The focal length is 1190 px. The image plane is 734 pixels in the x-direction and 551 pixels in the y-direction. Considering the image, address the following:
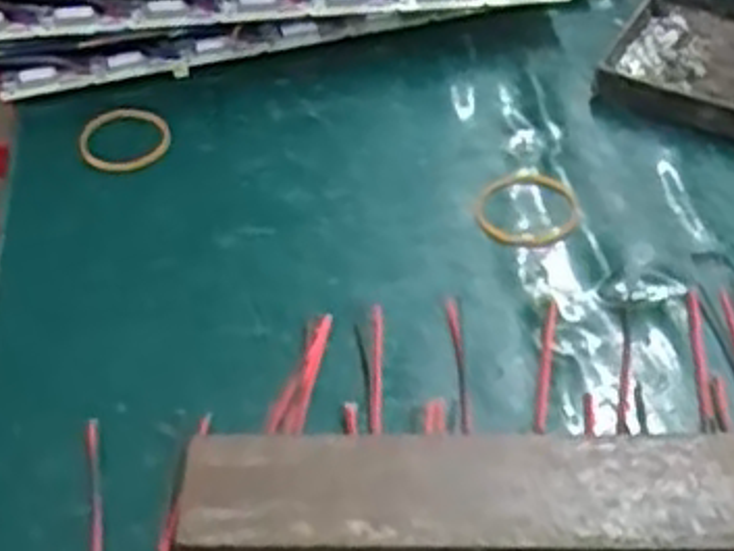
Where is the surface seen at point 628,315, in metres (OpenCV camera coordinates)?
(0.082, 0.012, 0.378)

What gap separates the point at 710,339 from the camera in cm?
37.0

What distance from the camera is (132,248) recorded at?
0.403 metres

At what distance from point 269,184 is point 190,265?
0.151 feet

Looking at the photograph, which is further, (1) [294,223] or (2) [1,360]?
(1) [294,223]

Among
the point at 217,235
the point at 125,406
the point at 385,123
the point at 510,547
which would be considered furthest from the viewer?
the point at 385,123

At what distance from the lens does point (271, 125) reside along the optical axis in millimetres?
450

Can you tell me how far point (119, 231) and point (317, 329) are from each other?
8.3 centimetres

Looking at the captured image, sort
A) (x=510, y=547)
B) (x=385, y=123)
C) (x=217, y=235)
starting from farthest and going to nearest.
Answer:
(x=385, y=123)
(x=217, y=235)
(x=510, y=547)

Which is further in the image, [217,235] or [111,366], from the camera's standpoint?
[217,235]

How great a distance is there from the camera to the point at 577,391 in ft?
1.181

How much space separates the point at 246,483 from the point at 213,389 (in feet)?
0.162

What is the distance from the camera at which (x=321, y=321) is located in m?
0.380

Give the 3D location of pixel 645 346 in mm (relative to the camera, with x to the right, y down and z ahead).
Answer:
(85, 21, 368)

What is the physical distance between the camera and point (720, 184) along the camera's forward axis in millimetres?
417

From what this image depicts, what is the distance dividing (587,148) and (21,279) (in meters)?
0.204

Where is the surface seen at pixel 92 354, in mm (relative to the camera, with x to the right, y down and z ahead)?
(-86, 25, 372)

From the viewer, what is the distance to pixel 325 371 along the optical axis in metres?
0.368

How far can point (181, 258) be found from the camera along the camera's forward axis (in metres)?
0.400

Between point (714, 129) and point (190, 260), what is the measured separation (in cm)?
19.2

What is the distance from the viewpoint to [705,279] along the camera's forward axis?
0.388 metres

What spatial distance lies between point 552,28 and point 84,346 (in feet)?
0.759

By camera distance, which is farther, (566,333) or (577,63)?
(577,63)
